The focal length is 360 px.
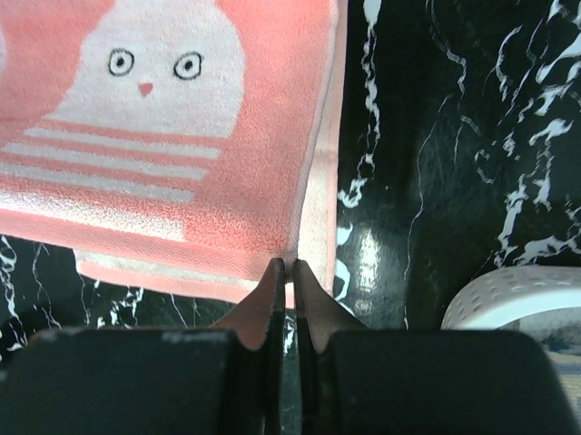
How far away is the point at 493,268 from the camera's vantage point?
0.249m

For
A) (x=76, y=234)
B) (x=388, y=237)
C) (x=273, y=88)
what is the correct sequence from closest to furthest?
(x=76, y=234), (x=273, y=88), (x=388, y=237)

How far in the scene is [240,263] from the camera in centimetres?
15.3

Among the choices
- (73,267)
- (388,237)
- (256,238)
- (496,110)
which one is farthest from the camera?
(73,267)

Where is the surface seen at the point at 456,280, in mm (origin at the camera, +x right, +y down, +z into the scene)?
(118, 43, 257)

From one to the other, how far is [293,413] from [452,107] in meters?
0.286

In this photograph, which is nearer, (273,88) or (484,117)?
(273,88)

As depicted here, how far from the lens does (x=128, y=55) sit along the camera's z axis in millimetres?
232

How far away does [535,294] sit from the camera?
0.165 metres

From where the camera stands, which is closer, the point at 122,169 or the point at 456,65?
the point at 122,169

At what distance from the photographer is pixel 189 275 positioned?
30.4 centimetres

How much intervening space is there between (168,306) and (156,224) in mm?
186

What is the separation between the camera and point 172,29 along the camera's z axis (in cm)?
22.9

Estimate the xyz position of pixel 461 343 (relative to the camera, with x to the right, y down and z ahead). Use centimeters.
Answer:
(1.6, 1.1, 3.3)

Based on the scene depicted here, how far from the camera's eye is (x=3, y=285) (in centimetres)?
36.1

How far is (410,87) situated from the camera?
229 mm

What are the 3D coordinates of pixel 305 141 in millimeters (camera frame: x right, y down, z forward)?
(6, -40, 178)

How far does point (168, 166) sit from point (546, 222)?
0.786 feet

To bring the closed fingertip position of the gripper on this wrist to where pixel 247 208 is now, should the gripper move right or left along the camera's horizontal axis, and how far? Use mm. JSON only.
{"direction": "left", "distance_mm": 18}

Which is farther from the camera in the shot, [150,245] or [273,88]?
[273,88]

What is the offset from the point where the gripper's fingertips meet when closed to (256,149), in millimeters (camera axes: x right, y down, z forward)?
(-18, -56, 33)

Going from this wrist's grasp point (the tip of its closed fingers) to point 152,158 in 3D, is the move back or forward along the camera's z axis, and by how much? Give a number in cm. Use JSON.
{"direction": "forward", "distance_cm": 4.2}

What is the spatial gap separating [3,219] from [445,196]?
0.864 ft

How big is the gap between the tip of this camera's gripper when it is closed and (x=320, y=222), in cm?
11.7

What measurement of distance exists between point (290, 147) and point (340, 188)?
0.290ft

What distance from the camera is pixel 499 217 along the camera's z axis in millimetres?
239
